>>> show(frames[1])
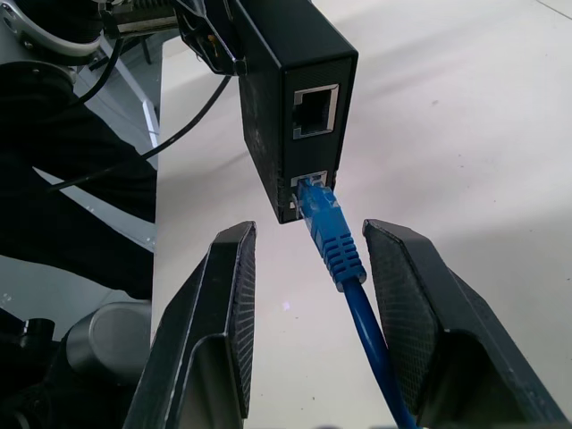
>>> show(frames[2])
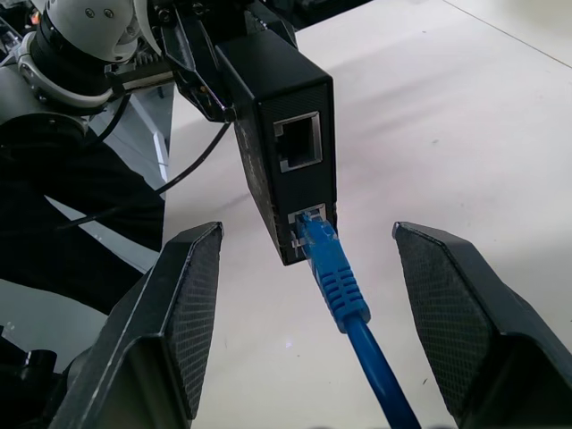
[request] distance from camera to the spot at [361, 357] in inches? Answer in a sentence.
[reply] It's 2.9 inches away.
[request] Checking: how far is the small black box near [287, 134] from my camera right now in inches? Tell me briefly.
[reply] Estimated at 3.8 inches.
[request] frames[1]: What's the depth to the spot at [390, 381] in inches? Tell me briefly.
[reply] Depth: 2.9 inches.
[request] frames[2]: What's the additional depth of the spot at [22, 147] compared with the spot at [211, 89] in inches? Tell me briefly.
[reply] Looks like 5.3 inches.
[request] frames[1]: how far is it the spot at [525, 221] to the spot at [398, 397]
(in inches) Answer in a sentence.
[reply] That's roughly 6.5 inches.
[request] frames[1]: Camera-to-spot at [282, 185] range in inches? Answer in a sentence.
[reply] The depth is 4.2 inches.
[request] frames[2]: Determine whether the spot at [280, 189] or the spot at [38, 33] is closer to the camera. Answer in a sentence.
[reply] That would be the spot at [280, 189].
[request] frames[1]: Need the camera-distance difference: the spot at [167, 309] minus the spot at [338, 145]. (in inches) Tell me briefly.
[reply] Just about -1.6 inches.
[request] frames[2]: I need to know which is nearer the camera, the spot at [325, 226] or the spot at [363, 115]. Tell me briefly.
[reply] The spot at [325, 226], I think.
